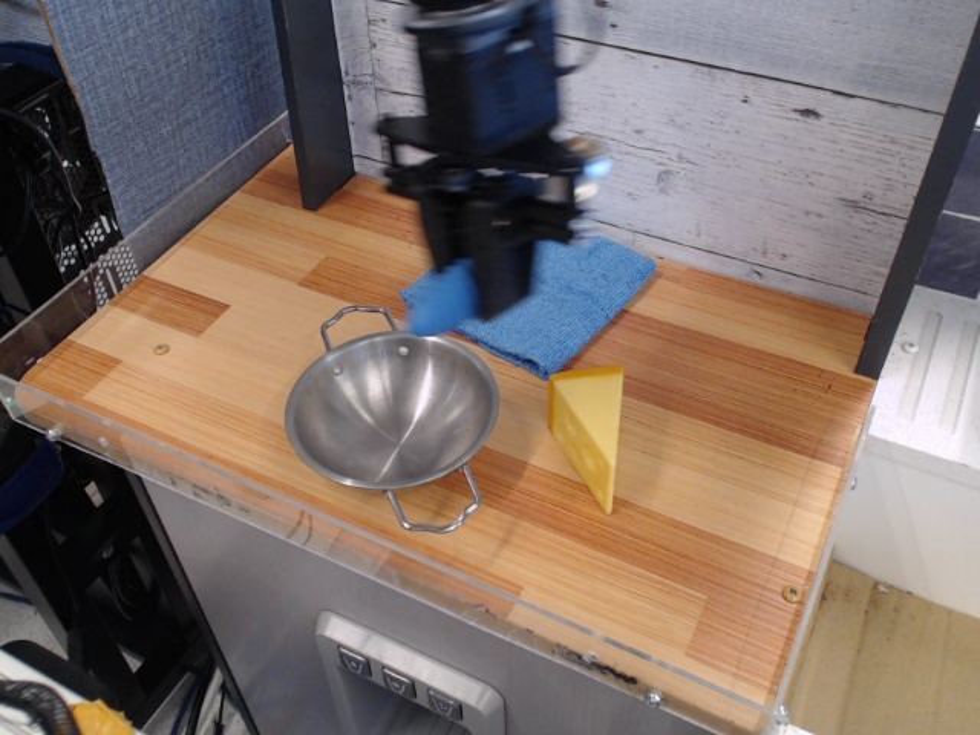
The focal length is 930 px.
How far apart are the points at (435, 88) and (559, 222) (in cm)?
6.4
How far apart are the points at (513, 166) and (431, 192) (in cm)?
4.3
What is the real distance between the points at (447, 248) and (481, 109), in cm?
6.1
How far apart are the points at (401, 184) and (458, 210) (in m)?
0.032
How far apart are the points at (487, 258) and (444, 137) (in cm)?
4.6
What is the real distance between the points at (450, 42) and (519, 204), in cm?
6.1
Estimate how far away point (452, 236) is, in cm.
36.0
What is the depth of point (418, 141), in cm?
34.6
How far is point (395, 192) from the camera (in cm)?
37.9
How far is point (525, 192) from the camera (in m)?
0.337
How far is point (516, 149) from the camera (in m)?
0.329
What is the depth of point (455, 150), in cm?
33.2
